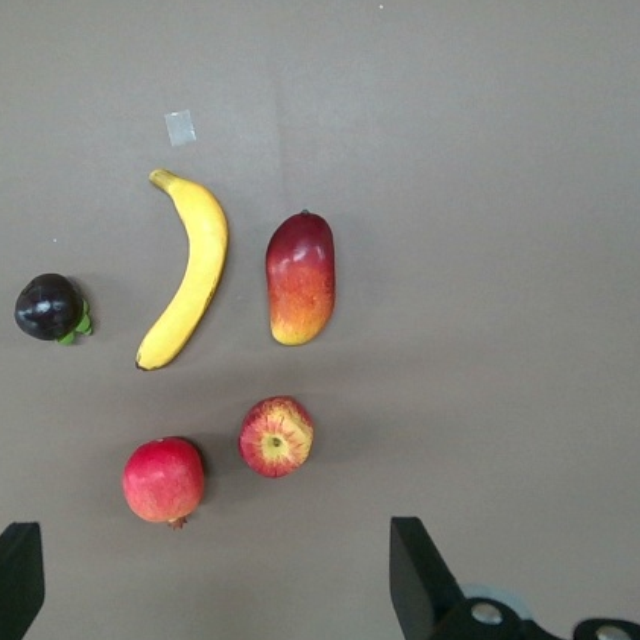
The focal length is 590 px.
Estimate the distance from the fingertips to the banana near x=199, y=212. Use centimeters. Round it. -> 40
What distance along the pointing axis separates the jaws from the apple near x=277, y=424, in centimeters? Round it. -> 37
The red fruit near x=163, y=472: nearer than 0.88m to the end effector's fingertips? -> yes
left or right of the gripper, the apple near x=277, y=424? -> right
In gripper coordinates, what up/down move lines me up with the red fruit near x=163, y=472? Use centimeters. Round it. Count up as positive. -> -12
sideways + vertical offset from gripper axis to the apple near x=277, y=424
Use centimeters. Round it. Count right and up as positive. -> (3, -7)
